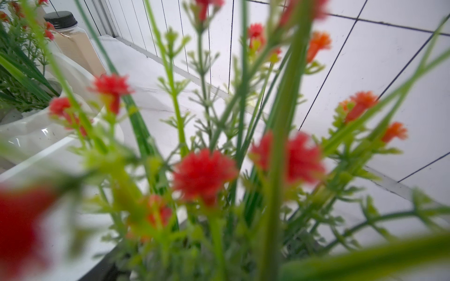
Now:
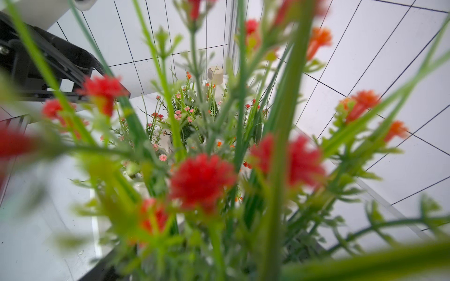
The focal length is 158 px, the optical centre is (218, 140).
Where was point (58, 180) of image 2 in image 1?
out of view
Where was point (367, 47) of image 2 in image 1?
out of view
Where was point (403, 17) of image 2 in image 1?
out of view
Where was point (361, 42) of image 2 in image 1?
out of view
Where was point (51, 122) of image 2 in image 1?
moved
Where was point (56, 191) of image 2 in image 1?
out of view
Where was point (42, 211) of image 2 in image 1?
out of view
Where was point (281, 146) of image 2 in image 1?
moved
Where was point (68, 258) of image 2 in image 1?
out of view
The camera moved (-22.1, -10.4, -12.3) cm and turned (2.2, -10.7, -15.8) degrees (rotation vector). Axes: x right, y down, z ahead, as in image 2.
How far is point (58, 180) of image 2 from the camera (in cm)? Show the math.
In image 1: out of view, so can't triangulate
Estimated depth: about 35.0 cm
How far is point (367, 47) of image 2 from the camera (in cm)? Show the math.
In image 1: out of view, so can't triangulate
Estimated depth: about 31.4 cm
